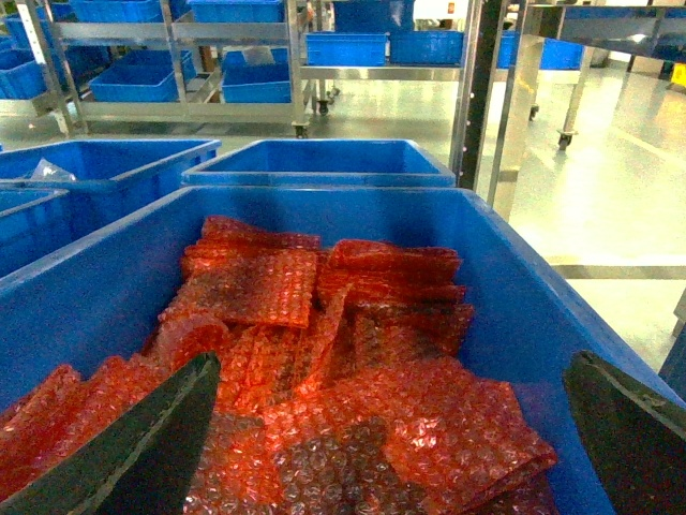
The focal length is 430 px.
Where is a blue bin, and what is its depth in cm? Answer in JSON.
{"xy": [292, 163], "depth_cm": 97.9}
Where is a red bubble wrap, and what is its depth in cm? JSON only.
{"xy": [261, 289], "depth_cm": 40.9}
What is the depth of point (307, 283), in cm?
41.1
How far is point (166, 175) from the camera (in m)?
0.713
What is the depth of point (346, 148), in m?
0.964
